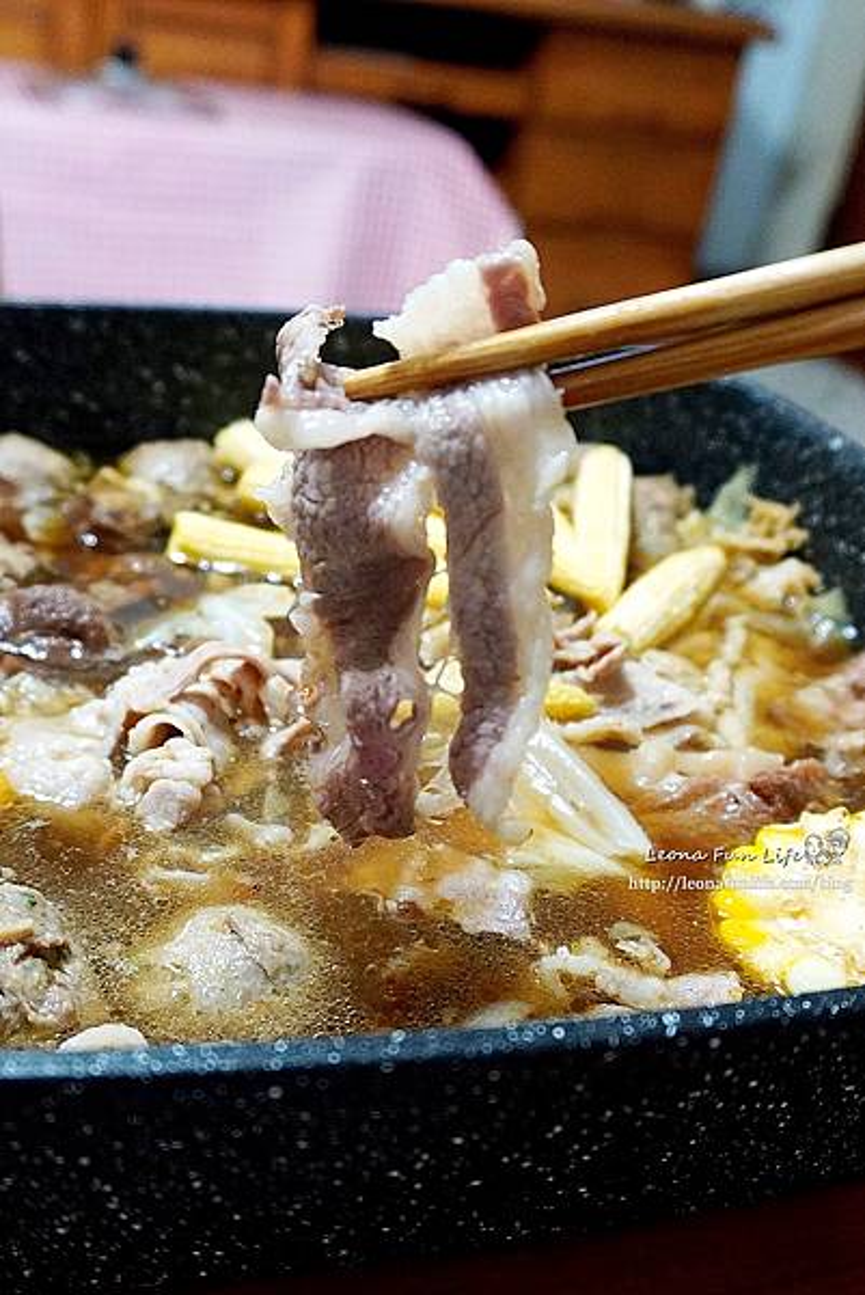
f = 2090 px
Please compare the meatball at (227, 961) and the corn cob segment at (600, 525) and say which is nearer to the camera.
meatball
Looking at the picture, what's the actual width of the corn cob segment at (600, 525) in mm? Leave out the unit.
16
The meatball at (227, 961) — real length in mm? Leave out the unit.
36
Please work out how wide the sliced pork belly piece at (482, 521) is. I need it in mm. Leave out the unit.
57
